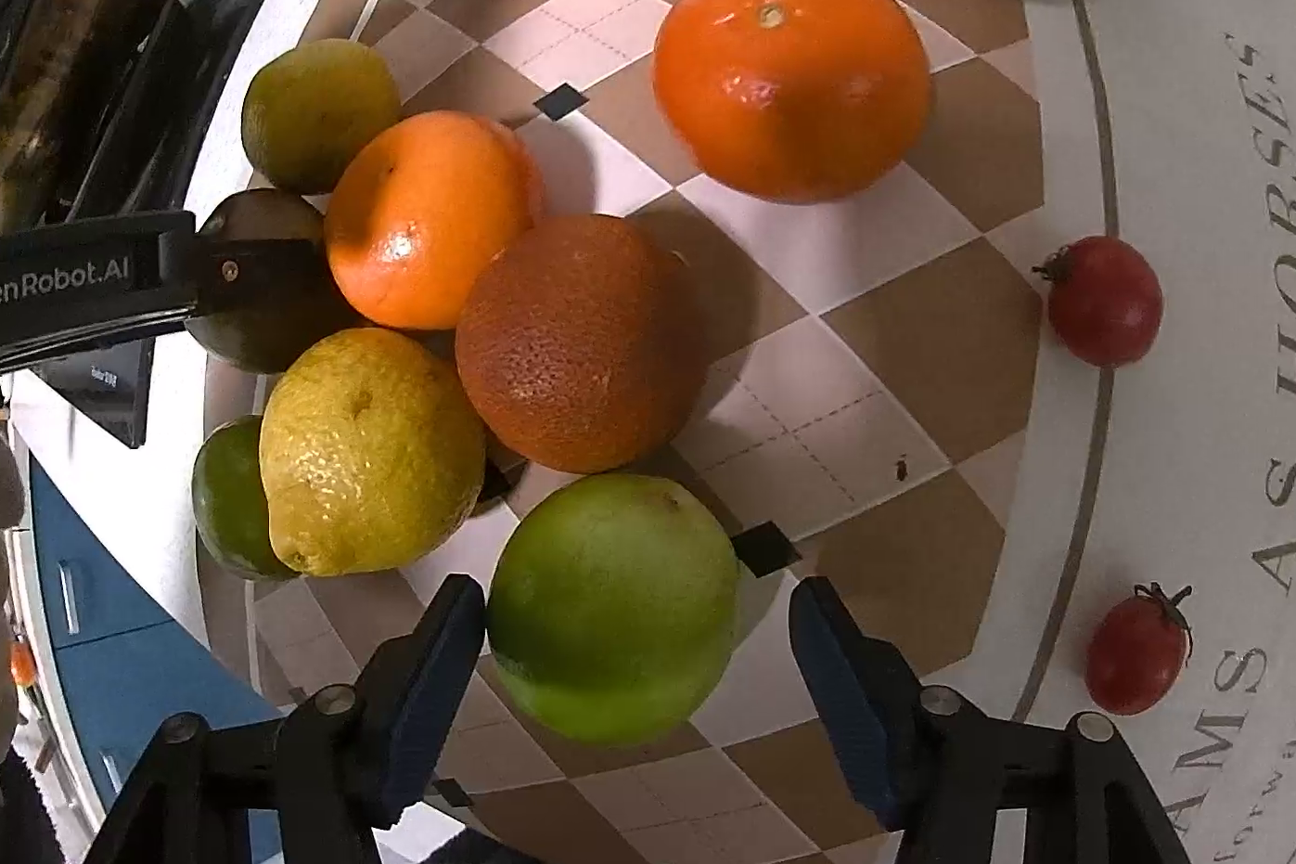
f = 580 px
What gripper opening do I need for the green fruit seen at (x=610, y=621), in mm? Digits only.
47
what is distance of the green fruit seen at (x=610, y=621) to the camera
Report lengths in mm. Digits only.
95
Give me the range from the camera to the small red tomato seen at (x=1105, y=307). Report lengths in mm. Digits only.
92
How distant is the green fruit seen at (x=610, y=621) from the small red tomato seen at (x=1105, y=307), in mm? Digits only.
123
